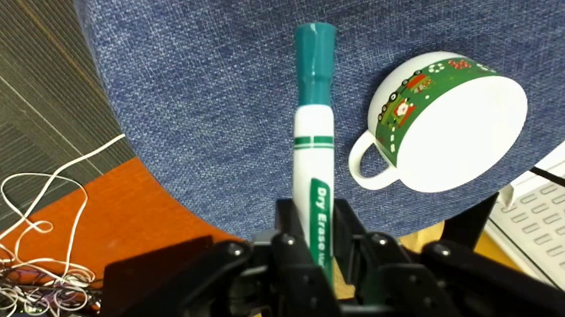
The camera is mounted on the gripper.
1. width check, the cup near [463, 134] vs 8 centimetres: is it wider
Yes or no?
yes
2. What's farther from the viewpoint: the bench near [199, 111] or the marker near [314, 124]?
the bench
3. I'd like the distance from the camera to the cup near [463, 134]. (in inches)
approximately 13.3 inches
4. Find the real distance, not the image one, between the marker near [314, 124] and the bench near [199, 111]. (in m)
approximately 0.215 metres
